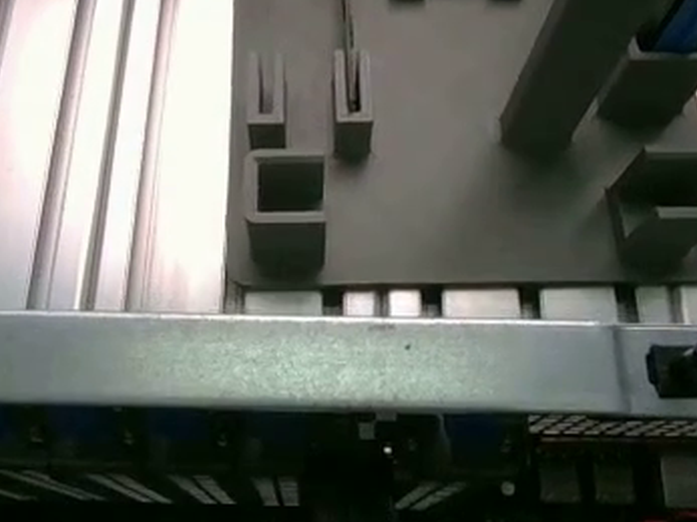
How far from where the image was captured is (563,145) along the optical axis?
35.7cm

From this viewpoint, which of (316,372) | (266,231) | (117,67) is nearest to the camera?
(316,372)

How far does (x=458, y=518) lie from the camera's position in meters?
0.276

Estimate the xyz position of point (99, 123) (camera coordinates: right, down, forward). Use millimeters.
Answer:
(-115, -64, 357)

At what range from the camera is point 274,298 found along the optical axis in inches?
12.89

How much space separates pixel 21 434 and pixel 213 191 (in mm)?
189

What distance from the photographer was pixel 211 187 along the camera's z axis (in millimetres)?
347

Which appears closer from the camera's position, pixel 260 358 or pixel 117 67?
pixel 260 358

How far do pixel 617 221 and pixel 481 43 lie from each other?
4.26 inches

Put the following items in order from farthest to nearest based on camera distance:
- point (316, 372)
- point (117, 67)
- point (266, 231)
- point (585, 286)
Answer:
point (117, 67), point (585, 286), point (266, 231), point (316, 372)

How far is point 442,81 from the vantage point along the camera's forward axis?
14.49 inches

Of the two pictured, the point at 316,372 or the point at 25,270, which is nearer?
the point at 316,372

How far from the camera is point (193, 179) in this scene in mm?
348

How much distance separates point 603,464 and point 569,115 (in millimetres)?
146

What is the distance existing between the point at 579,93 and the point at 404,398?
0.222 m

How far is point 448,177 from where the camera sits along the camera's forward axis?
1.147 feet

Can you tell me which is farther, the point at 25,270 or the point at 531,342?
the point at 25,270

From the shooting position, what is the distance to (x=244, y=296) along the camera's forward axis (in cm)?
32.8

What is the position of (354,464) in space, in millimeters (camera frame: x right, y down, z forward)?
(1, 45, 177)

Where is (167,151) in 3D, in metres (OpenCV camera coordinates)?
(-0.082, -0.050, 0.353)

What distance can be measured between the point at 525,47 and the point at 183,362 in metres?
0.292

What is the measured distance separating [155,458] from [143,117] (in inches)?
8.78

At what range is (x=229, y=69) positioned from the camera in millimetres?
372
